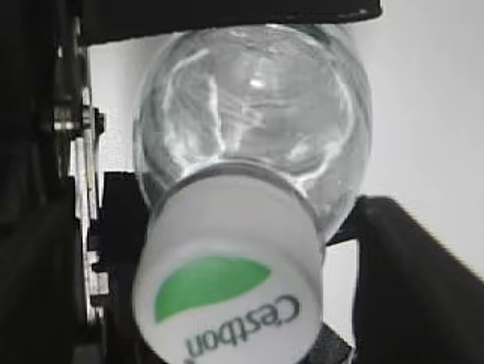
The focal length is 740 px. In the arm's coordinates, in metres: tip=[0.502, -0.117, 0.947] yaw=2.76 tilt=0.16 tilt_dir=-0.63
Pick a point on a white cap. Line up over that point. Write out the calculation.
White cap: pixel (229, 271)
Going straight down, the gripper lands at: (214, 259)
Offset right in the picture ≈ 0.004 m
Offset up in the picture ≈ 0.005 m
Picture right, in the arm's axes = (cos(yaw), sin(yaw)) = (cos(2.76), sin(2.76)) = (-0.928, 0.372)
Picture up, in the arm's axes = (-sin(yaw), cos(yaw)) = (-0.372, -0.928)
Move = offset right * picture right + offset up * picture up = 0.004 * (-0.928, 0.372) + 0.005 * (-0.372, -0.928) = (-0.006, -0.003) m
Goal = tip + move = (0.502, -0.117) + (-0.006, -0.003) = (0.496, -0.120) m
Length of the move = sqrt((-0.006)^2 + (-0.003)^2) = 0.007 m
Lined up already (within 0.02 m)? 0.007 < 0.02, so yes
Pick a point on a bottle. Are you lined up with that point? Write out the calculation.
Bottle: pixel (253, 124)
Going straight down, the gripper lands at: (214, 259)
Offset right in the picture ≈ 0.003 m
Offset up in the picture ≈ 0.007 m
Picture right, in the arm's axes = (cos(yaw), sin(yaw)) = (cos(2.76), sin(2.76)) = (-0.928, 0.372)
Picture up, in the arm's axes = (-sin(yaw), cos(yaw)) = (-0.372, -0.928)
Move = offset right * picture right + offset up * picture up = 0.003 * (-0.928, 0.372) + 0.007 * (-0.372, -0.928) = (-0.005, -0.005) m
Goal = tip + move = (0.502, -0.117) + (-0.005, -0.005) = (0.497, -0.122) m
Length of the move = sqrt((-0.005)^2 + (-0.005)^2) = 0.007 m
Lined up (within 0.02 m)? 0.007 < 0.02, so yes
